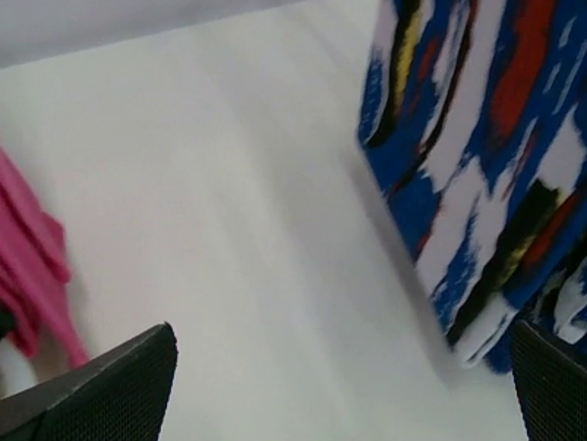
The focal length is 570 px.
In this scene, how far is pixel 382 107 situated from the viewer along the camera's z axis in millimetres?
416

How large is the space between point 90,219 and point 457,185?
328 millimetres

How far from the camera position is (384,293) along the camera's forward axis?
17.43 inches

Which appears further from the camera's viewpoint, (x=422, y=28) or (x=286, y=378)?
(x=286, y=378)

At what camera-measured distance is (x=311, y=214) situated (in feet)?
1.651

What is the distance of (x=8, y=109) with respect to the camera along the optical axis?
62.1cm

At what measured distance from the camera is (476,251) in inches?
11.93

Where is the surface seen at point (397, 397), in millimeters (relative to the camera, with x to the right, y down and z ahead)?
(72, 123, 383)

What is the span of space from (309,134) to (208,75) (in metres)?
0.148

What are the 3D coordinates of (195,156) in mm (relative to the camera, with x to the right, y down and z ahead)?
(-91, -60, 560)

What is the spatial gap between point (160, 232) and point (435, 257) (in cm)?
24.9

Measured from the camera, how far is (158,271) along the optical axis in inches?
18.44

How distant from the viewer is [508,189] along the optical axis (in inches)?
10.78

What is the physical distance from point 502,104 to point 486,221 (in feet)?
0.196

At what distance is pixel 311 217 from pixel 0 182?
25.2 cm

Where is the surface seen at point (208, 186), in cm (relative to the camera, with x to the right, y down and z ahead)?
(-7.6, -2.9, 53.1)

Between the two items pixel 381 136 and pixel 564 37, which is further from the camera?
pixel 381 136

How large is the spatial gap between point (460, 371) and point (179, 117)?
376 mm

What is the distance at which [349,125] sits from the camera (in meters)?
0.581

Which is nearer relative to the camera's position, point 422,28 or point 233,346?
point 422,28

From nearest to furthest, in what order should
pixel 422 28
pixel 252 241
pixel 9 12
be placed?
pixel 422 28
pixel 252 241
pixel 9 12

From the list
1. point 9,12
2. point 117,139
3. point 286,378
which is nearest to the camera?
point 286,378

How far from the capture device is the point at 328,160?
54.8 centimetres
